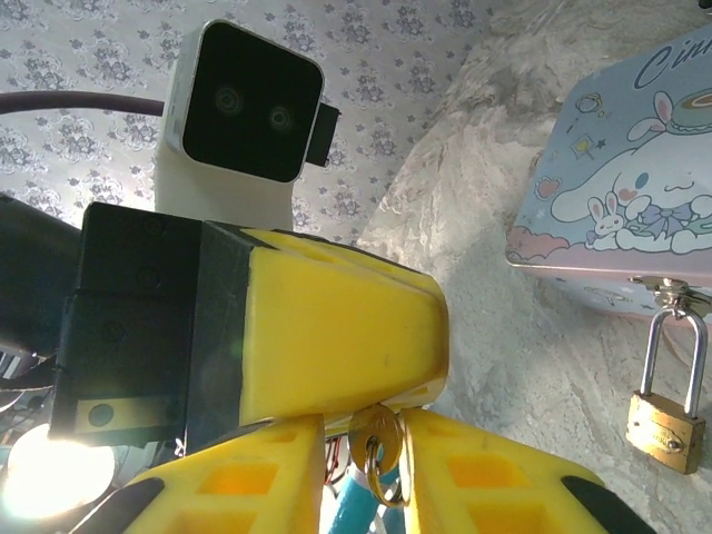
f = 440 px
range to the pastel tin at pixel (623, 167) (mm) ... 209
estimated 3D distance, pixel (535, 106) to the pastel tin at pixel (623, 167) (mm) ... 254
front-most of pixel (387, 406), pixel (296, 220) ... pixel (387, 406)
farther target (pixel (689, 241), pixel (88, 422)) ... pixel (689, 241)
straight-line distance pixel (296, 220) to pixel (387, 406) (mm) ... 629
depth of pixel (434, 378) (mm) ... 76
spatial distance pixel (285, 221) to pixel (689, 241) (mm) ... 154
